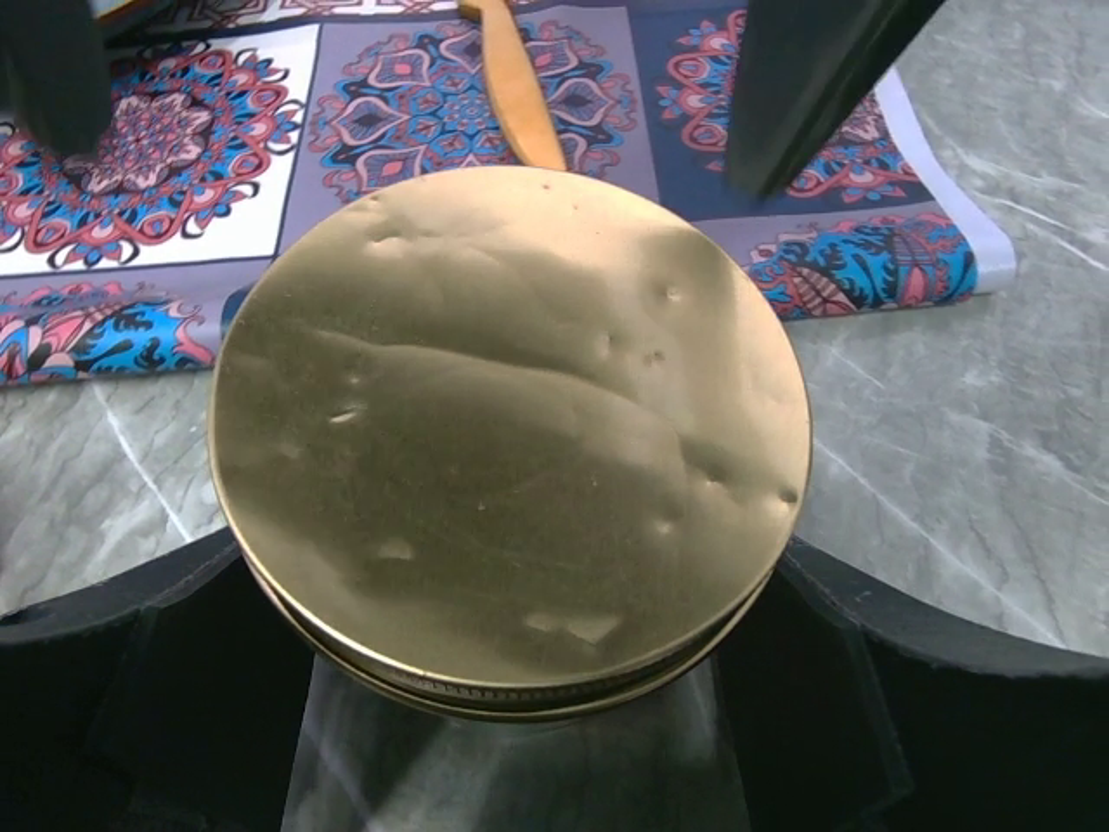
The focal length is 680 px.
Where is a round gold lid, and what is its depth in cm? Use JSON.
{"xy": [510, 437], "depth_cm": 8.7}
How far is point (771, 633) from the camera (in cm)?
10.3
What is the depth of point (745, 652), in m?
0.117
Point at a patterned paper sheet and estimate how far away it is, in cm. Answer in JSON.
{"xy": [267, 111], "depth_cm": 23.3}
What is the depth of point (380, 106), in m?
0.231
